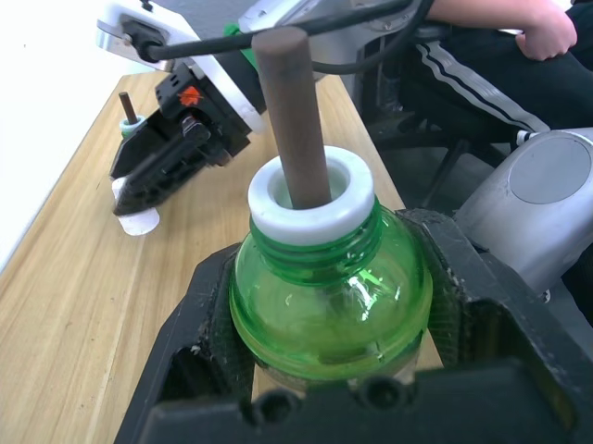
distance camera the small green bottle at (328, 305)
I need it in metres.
Roughly 0.069 m

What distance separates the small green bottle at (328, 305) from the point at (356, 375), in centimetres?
Roughly 1.4 cm

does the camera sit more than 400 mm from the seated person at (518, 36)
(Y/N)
Y

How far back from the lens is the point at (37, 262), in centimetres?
Roughly 24.4 cm

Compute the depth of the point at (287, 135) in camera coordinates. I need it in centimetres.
Roughly 6.1 cm

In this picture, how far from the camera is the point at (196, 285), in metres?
Roughly 0.076 m

